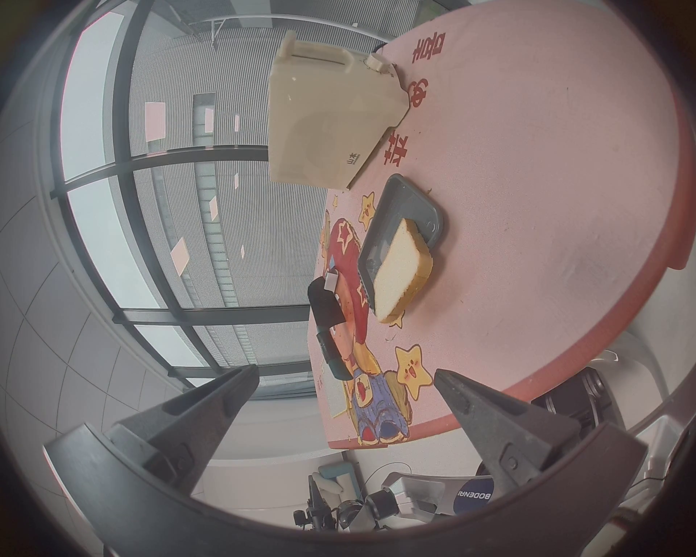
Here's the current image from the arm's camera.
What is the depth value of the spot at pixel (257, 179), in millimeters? 1058 millimeters from the camera.
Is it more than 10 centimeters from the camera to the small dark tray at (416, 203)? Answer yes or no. Yes.
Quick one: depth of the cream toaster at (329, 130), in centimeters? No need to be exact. The depth is 20 centimeters.
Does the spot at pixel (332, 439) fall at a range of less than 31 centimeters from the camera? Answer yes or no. No.
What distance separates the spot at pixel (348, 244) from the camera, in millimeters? The depth is 377 millimeters.
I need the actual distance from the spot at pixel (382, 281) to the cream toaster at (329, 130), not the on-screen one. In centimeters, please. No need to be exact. Looks like 21 centimeters.
